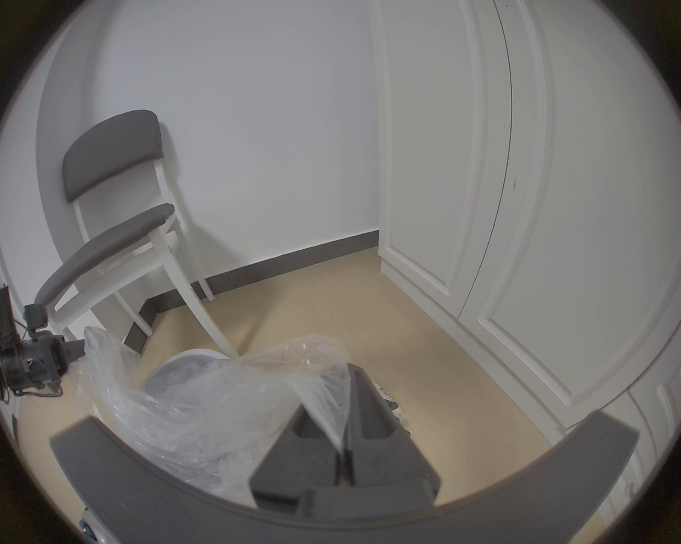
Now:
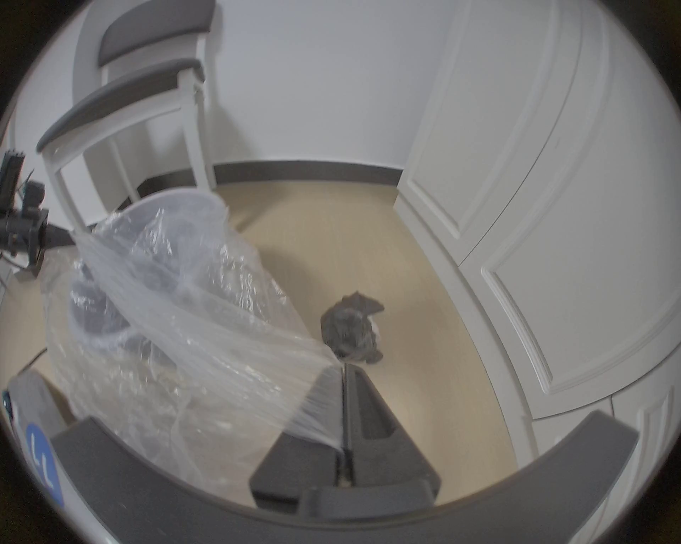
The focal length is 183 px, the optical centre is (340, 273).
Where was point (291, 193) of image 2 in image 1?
[285, 289]
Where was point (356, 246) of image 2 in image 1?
[359, 328]
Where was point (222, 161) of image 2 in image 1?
[212, 274]
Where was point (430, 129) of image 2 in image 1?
[390, 196]
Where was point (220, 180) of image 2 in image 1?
[215, 291]
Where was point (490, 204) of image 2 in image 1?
[467, 259]
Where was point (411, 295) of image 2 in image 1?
[423, 360]
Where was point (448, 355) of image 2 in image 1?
[472, 403]
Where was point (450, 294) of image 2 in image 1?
[458, 343]
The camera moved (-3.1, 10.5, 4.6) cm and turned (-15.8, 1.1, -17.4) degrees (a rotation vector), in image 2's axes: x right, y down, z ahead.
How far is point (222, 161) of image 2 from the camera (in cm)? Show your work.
In image 1: (212, 274)
Lens distortion: too large to triangulate
Estimated depth ~ 58.8 cm
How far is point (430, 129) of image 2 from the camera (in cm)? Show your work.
In image 1: (390, 196)
Lens distortion: too large to triangulate
Estimated depth ~ 42.7 cm
